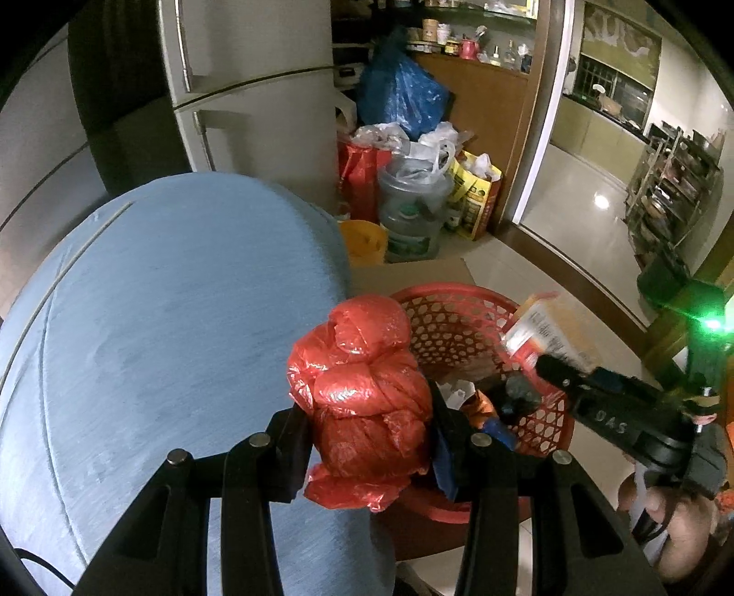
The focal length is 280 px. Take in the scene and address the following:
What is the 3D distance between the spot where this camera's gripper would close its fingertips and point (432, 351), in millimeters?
240

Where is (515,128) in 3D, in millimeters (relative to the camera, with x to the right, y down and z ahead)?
(580, -719, 799)

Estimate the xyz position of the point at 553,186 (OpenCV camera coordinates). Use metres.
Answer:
(1.466, -0.991, 1.664)

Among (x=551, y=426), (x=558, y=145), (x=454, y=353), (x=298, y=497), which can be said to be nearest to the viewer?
(x=298, y=497)

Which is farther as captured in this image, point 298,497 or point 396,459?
point 298,497

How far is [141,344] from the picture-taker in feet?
0.64

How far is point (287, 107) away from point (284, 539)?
36.58 inches

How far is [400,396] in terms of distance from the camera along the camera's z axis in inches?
3.34

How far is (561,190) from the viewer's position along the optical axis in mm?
1649

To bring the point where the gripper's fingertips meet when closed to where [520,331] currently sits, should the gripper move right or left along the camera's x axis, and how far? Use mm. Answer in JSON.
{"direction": "right", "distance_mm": 121}

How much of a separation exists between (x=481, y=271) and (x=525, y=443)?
92.8 cm

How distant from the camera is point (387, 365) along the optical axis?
9.1cm

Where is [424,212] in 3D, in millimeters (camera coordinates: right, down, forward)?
(195, -338, 880)

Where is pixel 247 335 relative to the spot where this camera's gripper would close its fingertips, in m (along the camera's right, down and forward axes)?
(-0.090, -0.018, 0.070)

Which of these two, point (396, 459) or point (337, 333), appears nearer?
point (396, 459)

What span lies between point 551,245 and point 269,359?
4.940 feet

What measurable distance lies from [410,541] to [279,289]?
1.019 feet

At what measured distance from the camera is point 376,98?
951 mm

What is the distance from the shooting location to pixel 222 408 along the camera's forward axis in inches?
6.56

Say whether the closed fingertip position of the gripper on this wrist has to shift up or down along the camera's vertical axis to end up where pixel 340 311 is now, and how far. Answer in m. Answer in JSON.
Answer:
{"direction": "up", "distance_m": 0.035}

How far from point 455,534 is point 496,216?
48.82 inches

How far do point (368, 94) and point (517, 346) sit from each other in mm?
1250

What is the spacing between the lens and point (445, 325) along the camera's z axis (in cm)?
32.8

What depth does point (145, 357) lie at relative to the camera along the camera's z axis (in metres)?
0.19

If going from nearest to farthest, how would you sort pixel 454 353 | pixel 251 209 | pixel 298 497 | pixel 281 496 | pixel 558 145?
pixel 281 496 < pixel 298 497 < pixel 251 209 < pixel 454 353 < pixel 558 145

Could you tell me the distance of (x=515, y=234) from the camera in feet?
4.04

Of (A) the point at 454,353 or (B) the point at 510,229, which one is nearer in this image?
(A) the point at 454,353
